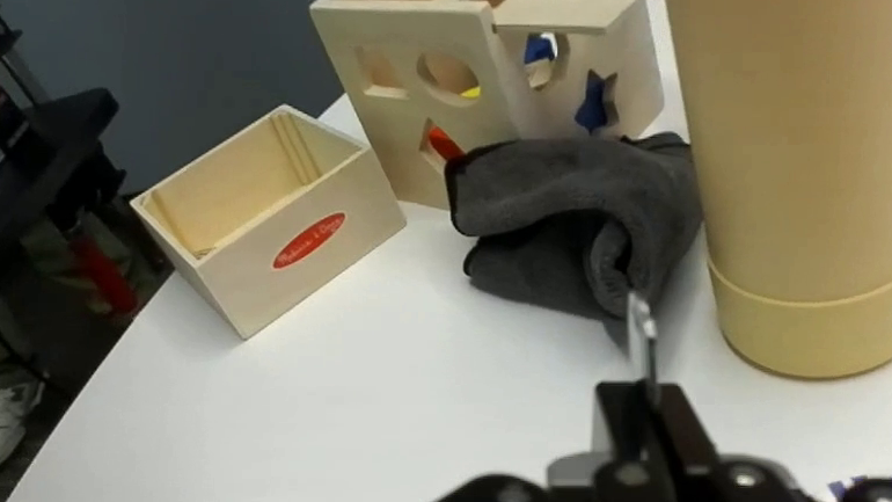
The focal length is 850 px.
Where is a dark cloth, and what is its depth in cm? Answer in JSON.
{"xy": [579, 208], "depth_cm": 42.0}
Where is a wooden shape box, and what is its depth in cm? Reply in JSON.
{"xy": [255, 254], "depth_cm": 51.6}
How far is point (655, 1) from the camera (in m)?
0.69
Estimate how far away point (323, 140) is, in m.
0.59
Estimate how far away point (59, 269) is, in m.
1.90
